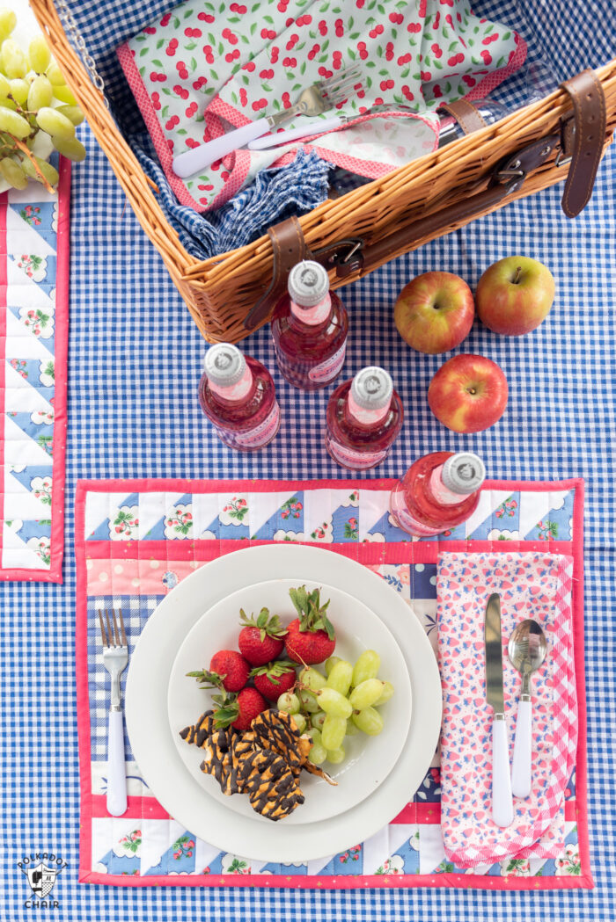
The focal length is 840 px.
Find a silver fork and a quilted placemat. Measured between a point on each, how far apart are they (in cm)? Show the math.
Silver fork: at (115, 710), depth ≈ 74.6 cm
Quilted placemat: at (341, 524), depth ≈ 76.4 cm
Difference across the image ≈ 26.1 cm
Depth difference = 76.4 - 74.6 = 1.8 cm
Distance = √(difference across the image² + depth difference²) = √(26.1² + 1.8²) = 26.2 cm
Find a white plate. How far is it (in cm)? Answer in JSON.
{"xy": [167, 753], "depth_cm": 72.2}
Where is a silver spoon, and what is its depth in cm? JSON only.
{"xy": [525, 665], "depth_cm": 74.9}
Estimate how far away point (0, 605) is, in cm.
77.0
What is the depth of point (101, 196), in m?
0.78
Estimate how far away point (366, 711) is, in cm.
69.7
